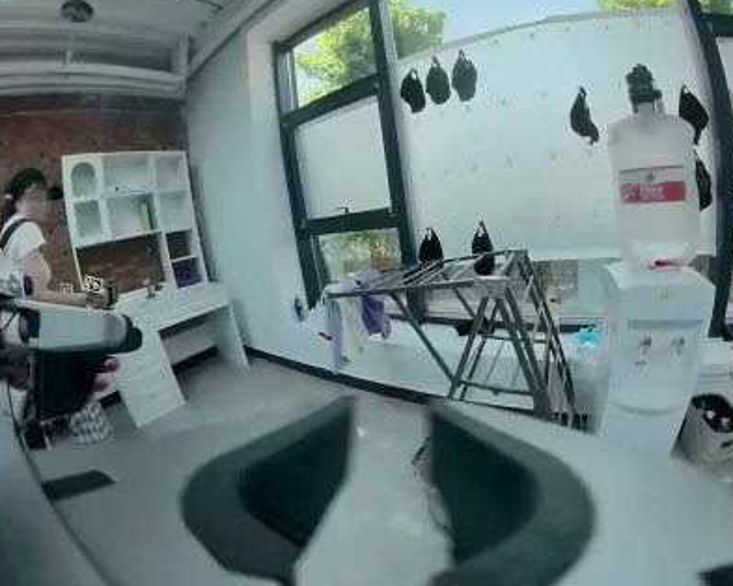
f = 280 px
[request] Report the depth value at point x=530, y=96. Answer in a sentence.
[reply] The depth of point x=530, y=96 is 105.6 cm.
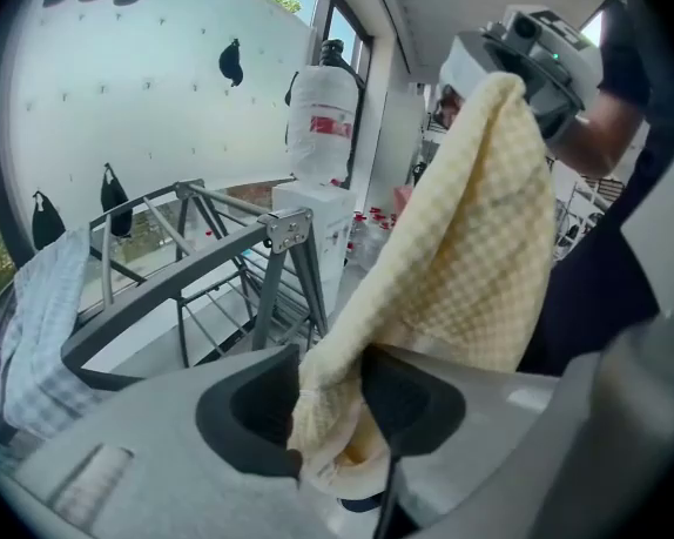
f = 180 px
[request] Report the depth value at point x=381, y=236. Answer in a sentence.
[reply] The depth of point x=381, y=236 is 159.8 cm.
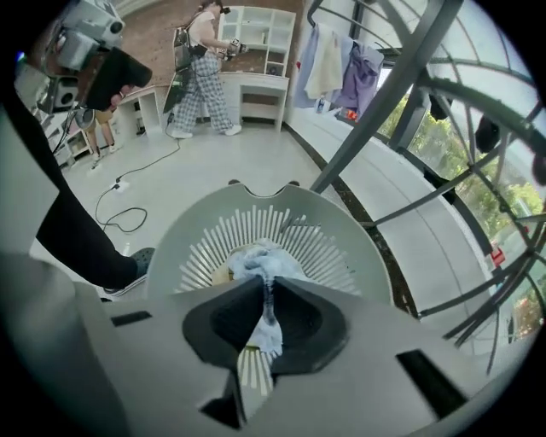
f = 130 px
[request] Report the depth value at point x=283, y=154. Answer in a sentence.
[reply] The depth of point x=283, y=154 is 112.5 cm.
